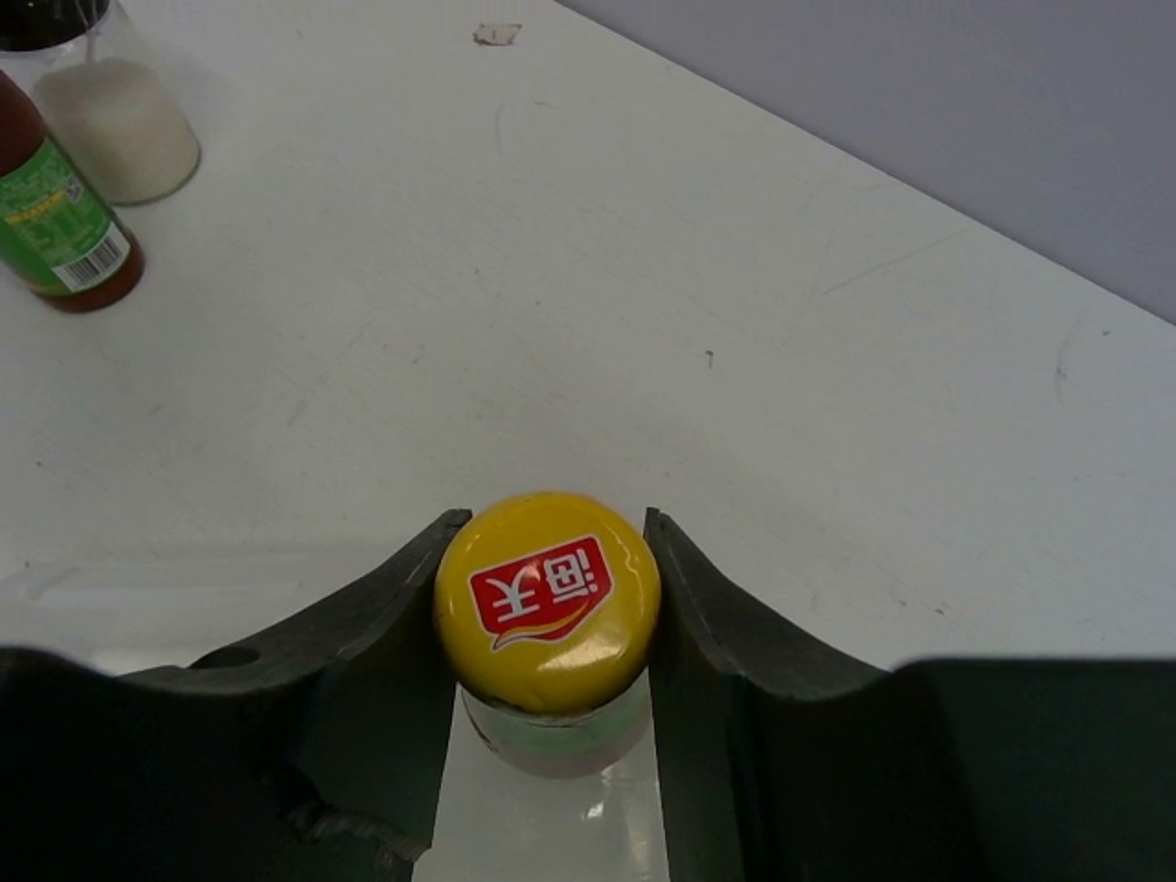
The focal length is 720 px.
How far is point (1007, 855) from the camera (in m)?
0.029
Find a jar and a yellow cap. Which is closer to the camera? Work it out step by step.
Jar: at (76, 54), depth ≈ 31.2 cm
Yellow cap: at (548, 587), depth ≈ 9.9 cm
Depths: 9.9 < 31.2
Closer to the camera: yellow cap
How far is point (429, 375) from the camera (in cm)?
34.0
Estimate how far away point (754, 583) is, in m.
0.302
